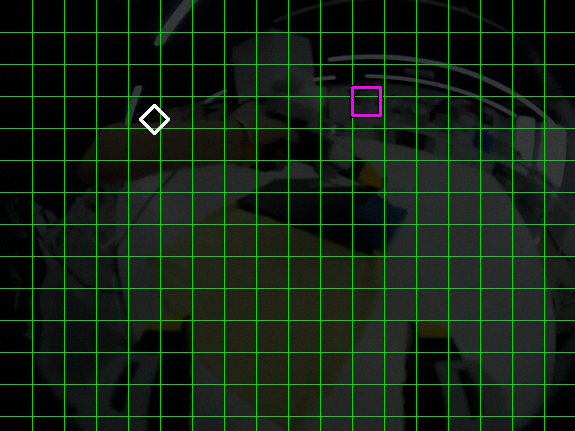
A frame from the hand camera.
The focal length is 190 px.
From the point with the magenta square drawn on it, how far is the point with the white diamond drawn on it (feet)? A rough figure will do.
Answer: 19
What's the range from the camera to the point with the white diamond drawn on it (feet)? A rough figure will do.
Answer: 12
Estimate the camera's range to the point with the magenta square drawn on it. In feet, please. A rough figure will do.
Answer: 11
